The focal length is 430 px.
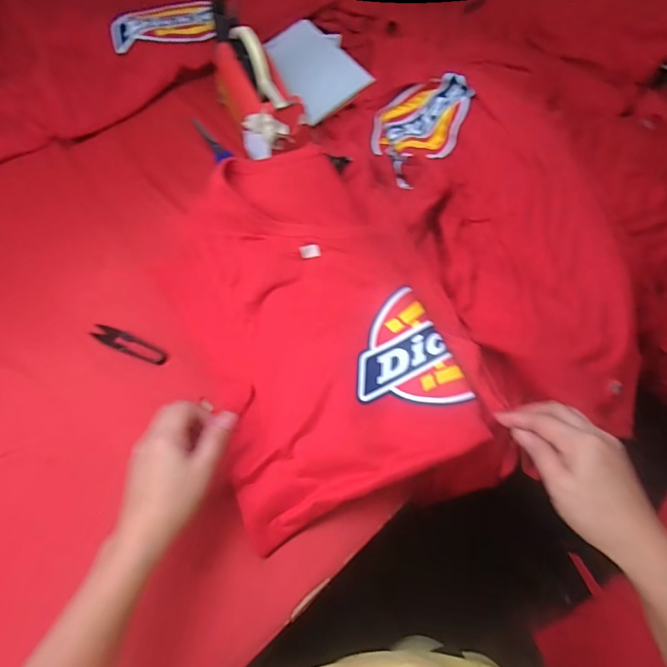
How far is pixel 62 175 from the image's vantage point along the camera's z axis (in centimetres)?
60.3

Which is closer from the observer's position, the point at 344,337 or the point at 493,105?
the point at 344,337

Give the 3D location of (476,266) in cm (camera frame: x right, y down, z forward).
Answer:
(16.2, -7.5, 48.6)

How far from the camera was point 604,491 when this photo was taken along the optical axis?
30.8cm

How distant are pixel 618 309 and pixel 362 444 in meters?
0.335

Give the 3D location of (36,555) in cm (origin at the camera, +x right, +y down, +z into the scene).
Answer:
(-48.3, 36.0, 70.1)

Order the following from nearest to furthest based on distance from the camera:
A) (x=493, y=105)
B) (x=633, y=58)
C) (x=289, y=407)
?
1. (x=289, y=407)
2. (x=493, y=105)
3. (x=633, y=58)

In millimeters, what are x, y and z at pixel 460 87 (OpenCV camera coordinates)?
(169, -326, 568)

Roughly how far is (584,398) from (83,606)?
49.4 cm

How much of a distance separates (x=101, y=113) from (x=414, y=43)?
1.639 ft

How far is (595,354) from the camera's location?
1.513 ft

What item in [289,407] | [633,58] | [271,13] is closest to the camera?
[289,407]

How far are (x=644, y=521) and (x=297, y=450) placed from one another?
0.275m

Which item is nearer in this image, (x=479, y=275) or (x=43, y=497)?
(x=479, y=275)

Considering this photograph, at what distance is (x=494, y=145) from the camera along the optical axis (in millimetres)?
534

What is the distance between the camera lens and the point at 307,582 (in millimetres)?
407

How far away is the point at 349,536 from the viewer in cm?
42.5

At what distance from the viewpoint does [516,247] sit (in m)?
0.495

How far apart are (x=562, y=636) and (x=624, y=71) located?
0.828 meters

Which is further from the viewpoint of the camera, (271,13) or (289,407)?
(271,13)

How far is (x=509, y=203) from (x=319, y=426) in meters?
0.344

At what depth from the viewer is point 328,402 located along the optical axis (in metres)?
0.416

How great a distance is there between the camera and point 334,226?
468 mm
